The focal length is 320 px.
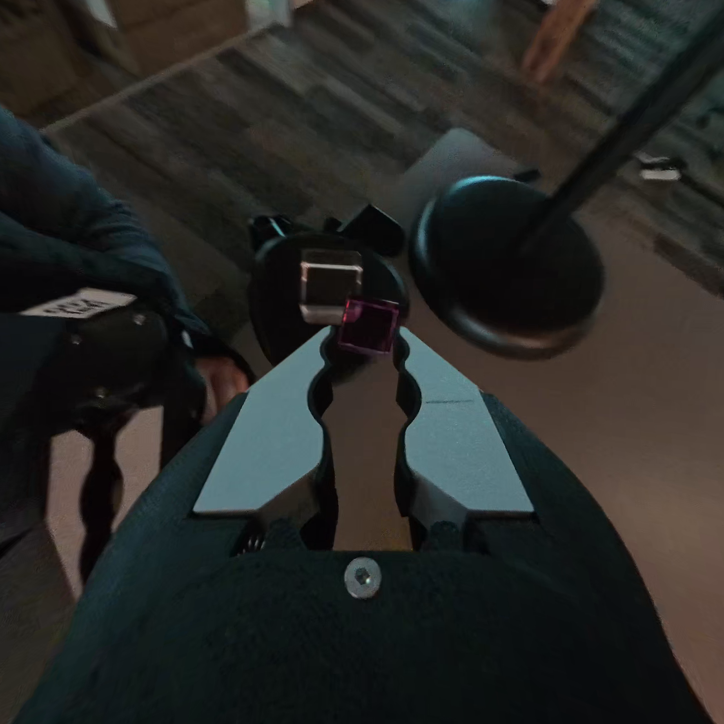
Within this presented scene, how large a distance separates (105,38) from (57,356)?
2060mm

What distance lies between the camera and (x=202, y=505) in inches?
2.58

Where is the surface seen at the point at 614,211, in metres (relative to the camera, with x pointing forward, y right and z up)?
(1.784, 1.454, 0.865)

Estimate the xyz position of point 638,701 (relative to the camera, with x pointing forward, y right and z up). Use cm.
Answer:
(3.9, 3.4, -4.2)

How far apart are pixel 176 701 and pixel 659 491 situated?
1.457ft

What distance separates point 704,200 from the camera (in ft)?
6.492

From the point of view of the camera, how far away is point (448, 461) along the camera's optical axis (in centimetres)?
7.4

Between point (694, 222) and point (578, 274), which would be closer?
point (578, 274)

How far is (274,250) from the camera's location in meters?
0.224

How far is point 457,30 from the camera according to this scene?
213.8 cm

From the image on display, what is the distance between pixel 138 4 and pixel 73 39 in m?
0.300

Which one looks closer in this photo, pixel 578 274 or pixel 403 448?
pixel 403 448

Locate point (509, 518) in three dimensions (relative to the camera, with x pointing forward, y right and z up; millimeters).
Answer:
(63, 29, -31)

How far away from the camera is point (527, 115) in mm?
1948

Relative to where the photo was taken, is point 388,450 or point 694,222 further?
point 694,222

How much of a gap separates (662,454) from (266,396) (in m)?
0.439

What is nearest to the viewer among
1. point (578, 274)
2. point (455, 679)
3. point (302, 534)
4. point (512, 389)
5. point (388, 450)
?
point (455, 679)

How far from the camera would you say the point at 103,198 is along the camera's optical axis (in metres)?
0.326

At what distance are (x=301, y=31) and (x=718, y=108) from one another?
2958mm

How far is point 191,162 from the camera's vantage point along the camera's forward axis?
1.374 metres

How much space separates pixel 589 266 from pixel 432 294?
199 mm

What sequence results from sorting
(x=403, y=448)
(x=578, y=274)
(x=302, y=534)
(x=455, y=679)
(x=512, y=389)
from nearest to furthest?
(x=455, y=679) → (x=403, y=448) → (x=302, y=534) → (x=512, y=389) → (x=578, y=274)

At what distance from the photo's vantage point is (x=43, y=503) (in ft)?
0.517
